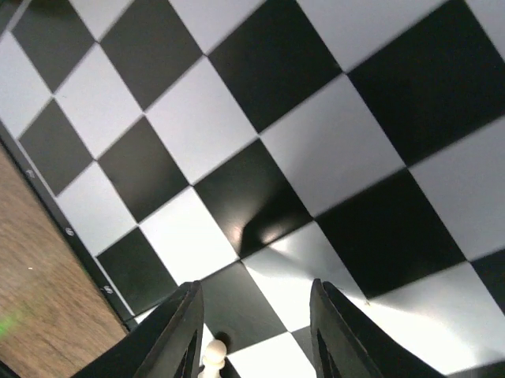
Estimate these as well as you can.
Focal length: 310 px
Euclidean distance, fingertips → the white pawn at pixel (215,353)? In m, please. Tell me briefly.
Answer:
Around 0.043 m, I'd say.
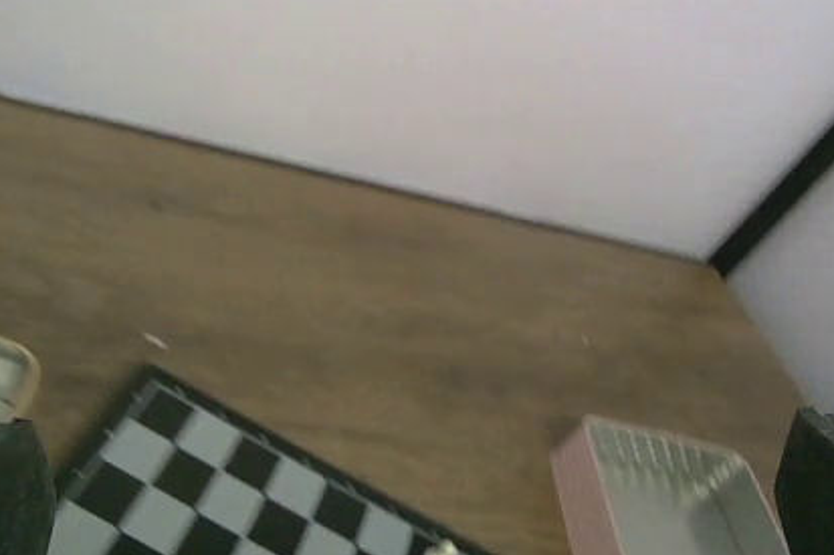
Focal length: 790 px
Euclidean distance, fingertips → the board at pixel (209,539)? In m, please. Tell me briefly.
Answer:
Around 0.408 m, I'd say.
